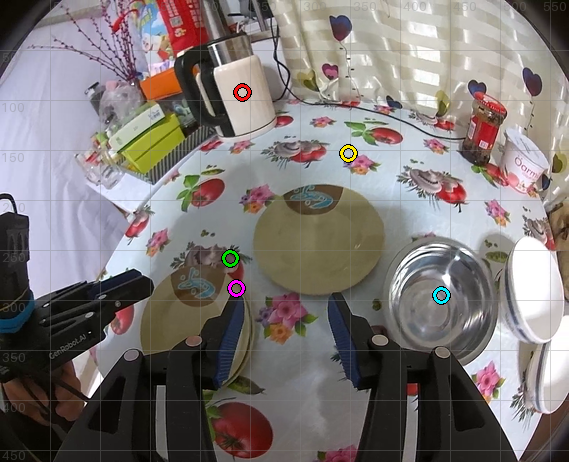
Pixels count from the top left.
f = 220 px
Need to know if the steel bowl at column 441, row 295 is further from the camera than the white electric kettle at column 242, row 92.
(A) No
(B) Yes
A
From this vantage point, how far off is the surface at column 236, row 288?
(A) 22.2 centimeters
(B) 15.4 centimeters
A
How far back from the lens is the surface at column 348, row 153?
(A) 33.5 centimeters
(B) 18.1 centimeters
A
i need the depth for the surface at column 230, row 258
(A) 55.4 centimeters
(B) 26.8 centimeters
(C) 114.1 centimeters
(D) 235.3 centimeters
B
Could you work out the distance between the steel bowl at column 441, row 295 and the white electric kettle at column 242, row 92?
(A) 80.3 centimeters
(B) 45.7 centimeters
B
